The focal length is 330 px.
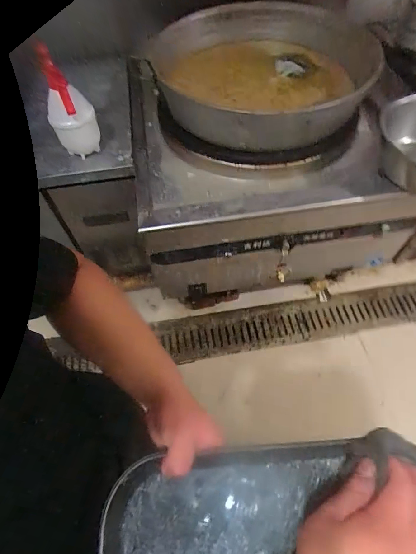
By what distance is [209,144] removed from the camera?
1043 millimetres

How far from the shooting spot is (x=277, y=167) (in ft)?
3.471

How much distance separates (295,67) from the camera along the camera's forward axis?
43.02 inches

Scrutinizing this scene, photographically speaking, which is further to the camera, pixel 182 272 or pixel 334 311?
pixel 334 311

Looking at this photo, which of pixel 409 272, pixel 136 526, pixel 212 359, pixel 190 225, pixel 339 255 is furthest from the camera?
pixel 409 272

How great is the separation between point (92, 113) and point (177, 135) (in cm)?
28.9

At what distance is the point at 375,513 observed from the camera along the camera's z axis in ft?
0.850

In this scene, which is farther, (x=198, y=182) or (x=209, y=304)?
(x=209, y=304)

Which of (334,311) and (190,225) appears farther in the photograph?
(334,311)

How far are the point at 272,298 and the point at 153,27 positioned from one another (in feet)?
3.953

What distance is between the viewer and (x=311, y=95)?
1.081 metres

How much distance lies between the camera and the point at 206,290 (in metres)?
1.329

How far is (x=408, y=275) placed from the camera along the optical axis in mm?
1701

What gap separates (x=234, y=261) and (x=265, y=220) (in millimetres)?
237

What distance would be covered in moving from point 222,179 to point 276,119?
0.827 ft

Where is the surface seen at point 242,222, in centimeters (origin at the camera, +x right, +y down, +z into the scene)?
(10.5, -16.9, 100.3)

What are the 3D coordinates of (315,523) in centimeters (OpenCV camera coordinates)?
(8.8, 20.1, 26.6)

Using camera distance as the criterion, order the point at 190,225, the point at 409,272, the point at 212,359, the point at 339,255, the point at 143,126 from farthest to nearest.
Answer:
1. the point at 409,272
2. the point at 212,359
3. the point at 339,255
4. the point at 143,126
5. the point at 190,225

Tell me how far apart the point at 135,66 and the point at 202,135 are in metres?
0.349

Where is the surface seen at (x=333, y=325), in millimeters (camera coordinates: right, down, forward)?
(619, 237, 1603)

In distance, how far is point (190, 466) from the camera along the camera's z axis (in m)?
0.337

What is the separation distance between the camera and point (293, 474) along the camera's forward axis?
33.6 cm

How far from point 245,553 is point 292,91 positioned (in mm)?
1201
